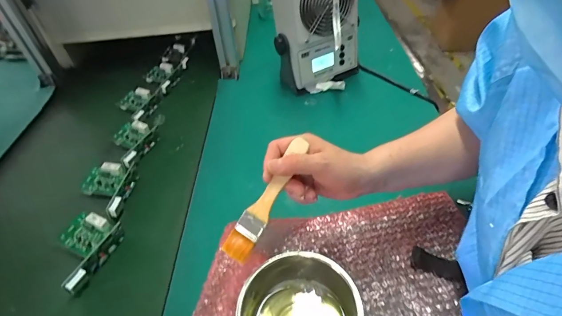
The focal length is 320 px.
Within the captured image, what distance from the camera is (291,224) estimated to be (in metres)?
0.450

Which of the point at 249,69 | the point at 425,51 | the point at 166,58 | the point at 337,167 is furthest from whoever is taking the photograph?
the point at 425,51

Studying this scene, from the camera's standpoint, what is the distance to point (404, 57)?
0.702m

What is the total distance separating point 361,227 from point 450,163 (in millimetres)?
148

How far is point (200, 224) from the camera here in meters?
0.493

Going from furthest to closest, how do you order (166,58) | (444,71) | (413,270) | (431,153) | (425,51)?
(425,51)
(444,71)
(166,58)
(413,270)
(431,153)

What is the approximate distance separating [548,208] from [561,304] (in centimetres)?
6.0

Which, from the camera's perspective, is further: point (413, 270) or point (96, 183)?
point (96, 183)

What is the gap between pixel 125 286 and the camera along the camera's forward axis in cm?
42.7

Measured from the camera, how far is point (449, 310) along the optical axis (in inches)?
14.26

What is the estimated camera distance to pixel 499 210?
0.775 ft

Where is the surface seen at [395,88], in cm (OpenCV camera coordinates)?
(24.3, -14.7, 66.8)

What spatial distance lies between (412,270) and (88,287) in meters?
0.426

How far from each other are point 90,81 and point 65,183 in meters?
0.275

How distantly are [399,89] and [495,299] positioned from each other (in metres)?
0.542

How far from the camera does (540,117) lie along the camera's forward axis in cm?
21.4

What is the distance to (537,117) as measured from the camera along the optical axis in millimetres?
216

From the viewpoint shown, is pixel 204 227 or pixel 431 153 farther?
pixel 204 227

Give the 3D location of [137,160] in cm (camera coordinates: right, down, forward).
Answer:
(-26.1, 0.4, 57.3)

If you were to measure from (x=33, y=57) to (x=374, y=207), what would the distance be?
83.1cm

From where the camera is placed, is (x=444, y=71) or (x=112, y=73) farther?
(x=444, y=71)

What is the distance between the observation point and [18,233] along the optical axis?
63.0 cm

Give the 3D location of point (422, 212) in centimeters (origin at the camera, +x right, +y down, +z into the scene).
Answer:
(20.3, 7.9, 45.3)
